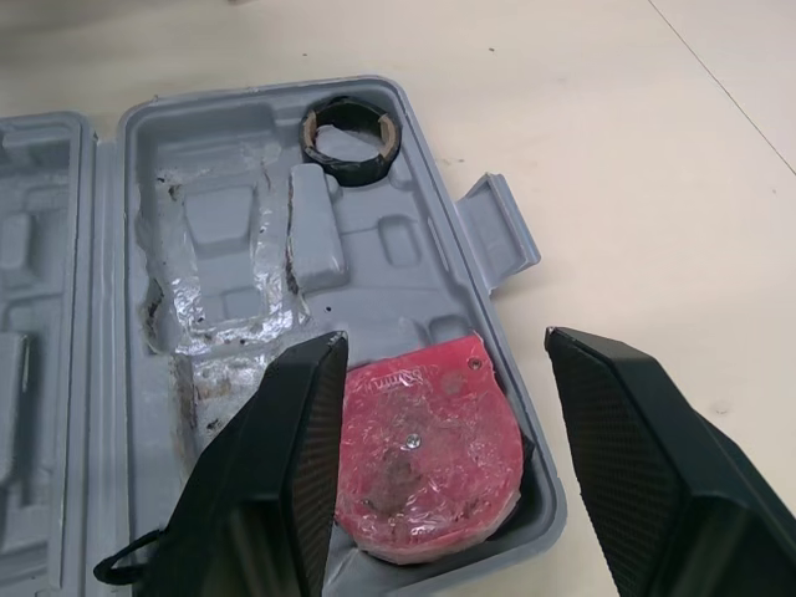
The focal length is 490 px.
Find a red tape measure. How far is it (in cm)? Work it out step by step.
Pixel: (423, 454)
Endpoints: (394, 359), (449, 552)
Span in pixels = √((449 − 394)² + (552 − 359)²) = 201 px
True span ≈ 5.7 cm
Distance from the camera = focal length × true span / span in pixels = 490 × 5.7 / 201 = 13.9 cm
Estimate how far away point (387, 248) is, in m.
0.187
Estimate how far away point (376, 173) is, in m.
0.200
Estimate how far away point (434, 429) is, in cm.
14.5
